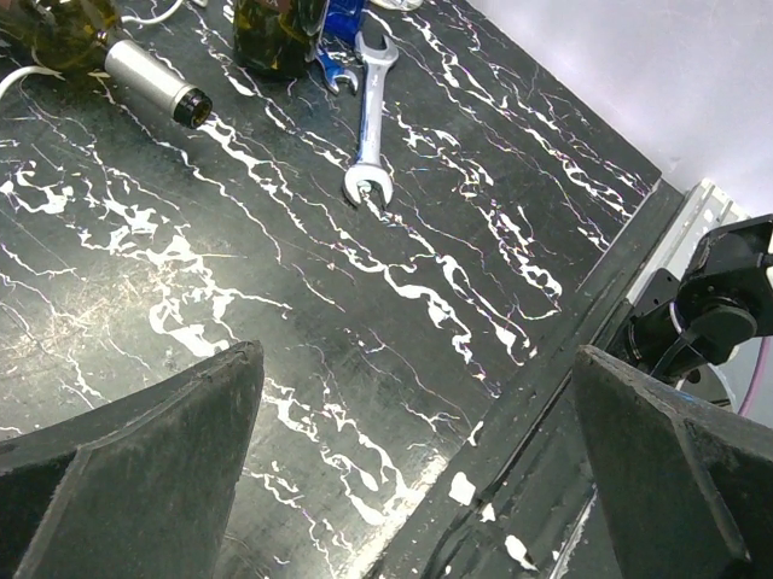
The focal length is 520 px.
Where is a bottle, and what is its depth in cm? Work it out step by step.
Location: (278, 24)
Opposite edges: (234, 39), (319, 39)
Apparent span = 319 - 234 = 85 px
True span ≈ 7.2 cm
Distance from the camera = focal length · true span / apparent span = 520 · 7.2 / 85 = 44.0 cm
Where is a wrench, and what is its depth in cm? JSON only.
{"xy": [367, 174], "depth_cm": 44.9}
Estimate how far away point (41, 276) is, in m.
0.324
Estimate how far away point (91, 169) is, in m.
0.368
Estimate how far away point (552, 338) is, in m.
0.453
